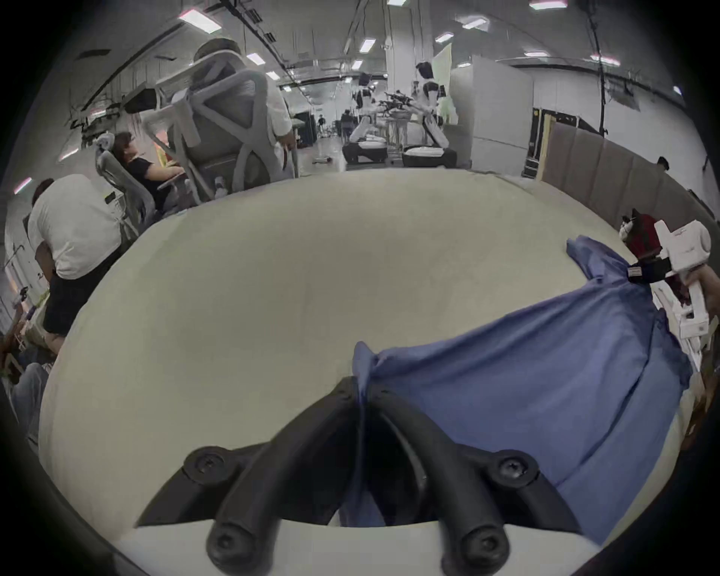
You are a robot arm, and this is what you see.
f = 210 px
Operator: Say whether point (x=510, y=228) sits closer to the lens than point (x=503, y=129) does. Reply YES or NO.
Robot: YES.
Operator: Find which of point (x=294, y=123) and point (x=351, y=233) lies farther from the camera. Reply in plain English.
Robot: Measured from the camera, the farther of point (x=294, y=123) and point (x=351, y=233) is point (x=294, y=123).
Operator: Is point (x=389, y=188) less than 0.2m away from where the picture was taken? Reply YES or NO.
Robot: NO.
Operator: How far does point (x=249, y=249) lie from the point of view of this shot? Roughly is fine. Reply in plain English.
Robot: From where the picture was taken, point (x=249, y=249) is about 0.34m away.
